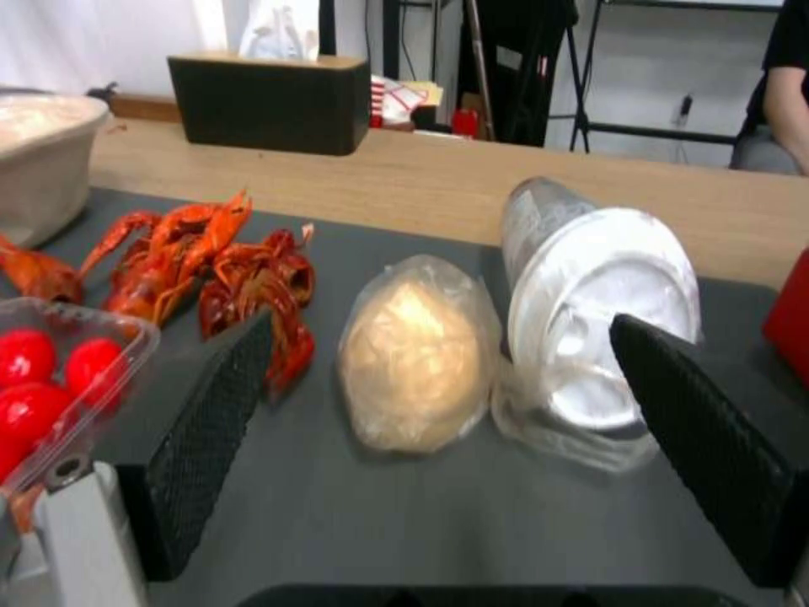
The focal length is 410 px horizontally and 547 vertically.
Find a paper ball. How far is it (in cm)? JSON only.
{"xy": [417, 353], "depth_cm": 20.1}
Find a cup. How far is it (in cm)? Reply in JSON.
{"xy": [590, 296], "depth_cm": 18.3}
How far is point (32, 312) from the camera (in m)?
0.246
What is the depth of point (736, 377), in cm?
8.6
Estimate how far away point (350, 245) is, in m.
0.356
